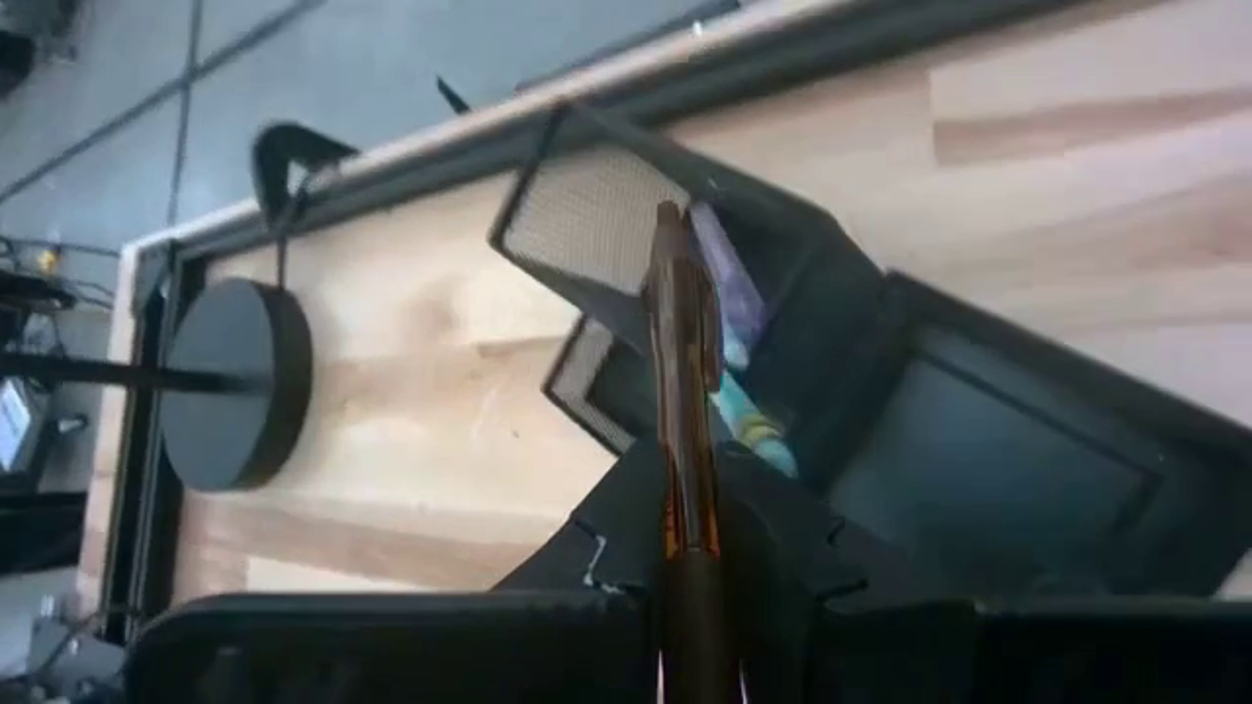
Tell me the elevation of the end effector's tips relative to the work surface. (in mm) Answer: 147
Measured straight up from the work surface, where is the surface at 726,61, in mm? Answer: 15
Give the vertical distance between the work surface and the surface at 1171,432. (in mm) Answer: 0
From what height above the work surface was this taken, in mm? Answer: 247
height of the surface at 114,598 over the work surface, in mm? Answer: 18
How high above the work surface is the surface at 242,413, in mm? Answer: 26
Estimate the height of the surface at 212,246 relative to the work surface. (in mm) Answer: 21
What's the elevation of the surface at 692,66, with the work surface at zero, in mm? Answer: 15
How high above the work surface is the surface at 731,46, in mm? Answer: 16
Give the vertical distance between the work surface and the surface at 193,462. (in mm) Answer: 28
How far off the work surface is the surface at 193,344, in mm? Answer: 29
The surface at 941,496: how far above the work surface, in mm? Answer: 0
